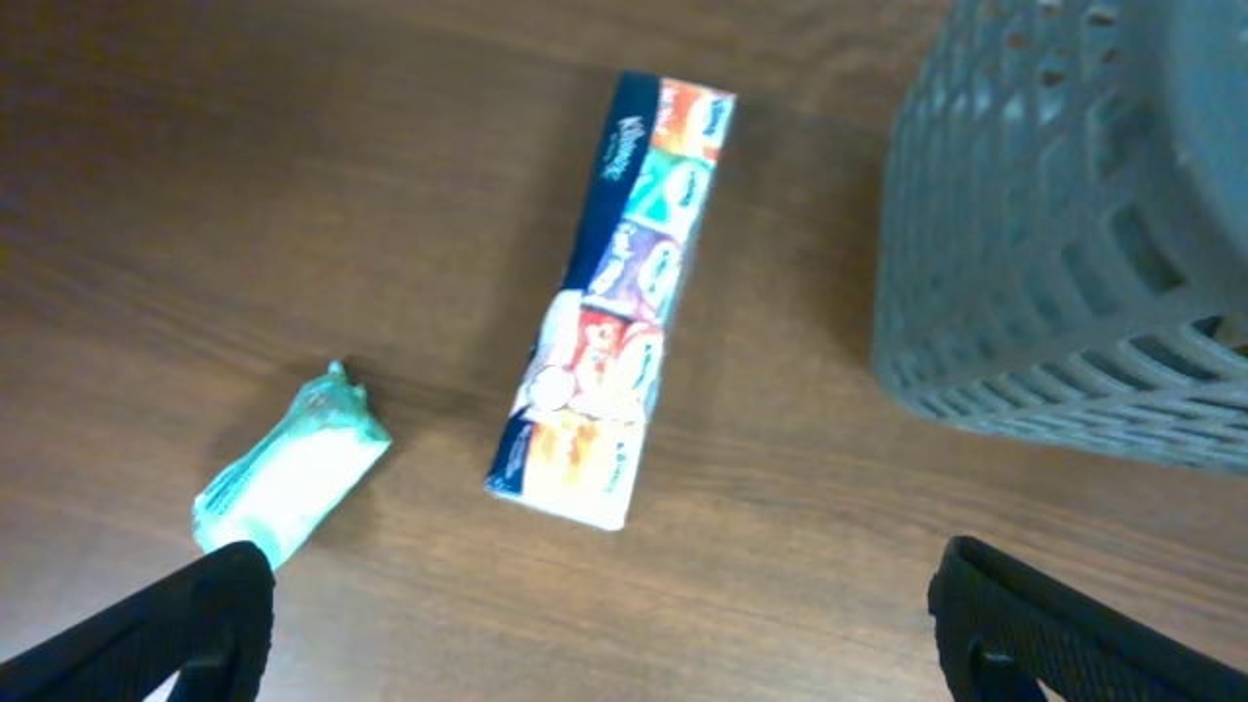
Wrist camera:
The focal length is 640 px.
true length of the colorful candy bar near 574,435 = 263 mm
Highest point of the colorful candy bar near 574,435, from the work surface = 62 mm
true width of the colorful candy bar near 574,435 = 63 mm
